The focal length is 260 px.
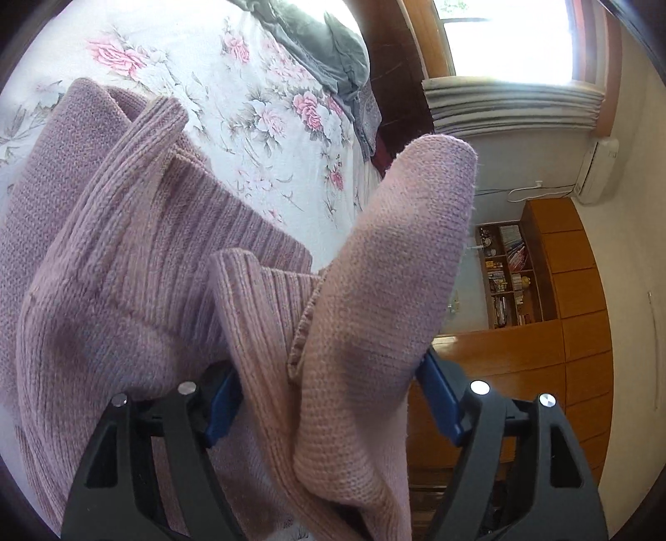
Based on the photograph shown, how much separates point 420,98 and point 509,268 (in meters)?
1.859

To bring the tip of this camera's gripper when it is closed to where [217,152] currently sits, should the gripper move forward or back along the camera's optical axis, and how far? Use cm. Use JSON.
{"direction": "forward", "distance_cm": 19.2}

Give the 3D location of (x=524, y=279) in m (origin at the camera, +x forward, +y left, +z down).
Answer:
(2.031, -1.886, 0.068)

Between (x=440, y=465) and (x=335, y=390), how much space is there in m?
1.924

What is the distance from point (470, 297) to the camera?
93.45 inches

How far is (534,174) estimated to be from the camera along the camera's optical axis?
1651 mm

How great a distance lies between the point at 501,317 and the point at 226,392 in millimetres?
2593

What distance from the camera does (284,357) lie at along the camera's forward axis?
0.304 ft

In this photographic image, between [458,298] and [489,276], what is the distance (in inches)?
15.99

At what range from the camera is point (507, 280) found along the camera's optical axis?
2.147 metres

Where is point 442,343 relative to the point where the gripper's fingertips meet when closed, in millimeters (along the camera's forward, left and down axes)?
(1671, -833, 514)

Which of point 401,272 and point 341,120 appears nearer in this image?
point 401,272

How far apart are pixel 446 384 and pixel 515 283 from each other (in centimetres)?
264.8

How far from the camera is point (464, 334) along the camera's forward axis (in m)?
1.736

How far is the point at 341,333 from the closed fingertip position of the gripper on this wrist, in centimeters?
5.2

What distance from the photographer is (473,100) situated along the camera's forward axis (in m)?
1.148

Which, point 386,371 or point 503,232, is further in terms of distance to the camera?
point 503,232

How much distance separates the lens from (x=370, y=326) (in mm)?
81

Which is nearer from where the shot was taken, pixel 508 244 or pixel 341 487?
pixel 341 487

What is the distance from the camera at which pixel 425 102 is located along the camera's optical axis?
1276 millimetres

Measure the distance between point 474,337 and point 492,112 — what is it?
161.4 centimetres

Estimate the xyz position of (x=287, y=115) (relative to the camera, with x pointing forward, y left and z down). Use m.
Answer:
(0.576, 0.126, -0.417)

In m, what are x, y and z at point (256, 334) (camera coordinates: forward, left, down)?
(0.086, 0.028, 0.022)

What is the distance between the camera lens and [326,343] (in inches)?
3.24

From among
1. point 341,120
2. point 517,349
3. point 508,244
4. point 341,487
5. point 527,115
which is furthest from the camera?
point 508,244

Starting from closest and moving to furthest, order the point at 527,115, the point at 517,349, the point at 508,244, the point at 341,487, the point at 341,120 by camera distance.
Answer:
the point at 341,487 → the point at 341,120 → the point at 527,115 → the point at 517,349 → the point at 508,244

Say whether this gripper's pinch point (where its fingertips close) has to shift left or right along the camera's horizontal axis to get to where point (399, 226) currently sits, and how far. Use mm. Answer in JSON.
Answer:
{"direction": "right", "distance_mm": 22}
